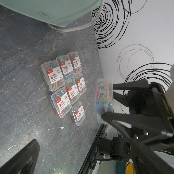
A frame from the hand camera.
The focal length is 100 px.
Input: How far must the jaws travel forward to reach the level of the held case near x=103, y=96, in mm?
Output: 64
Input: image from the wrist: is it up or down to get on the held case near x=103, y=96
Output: up
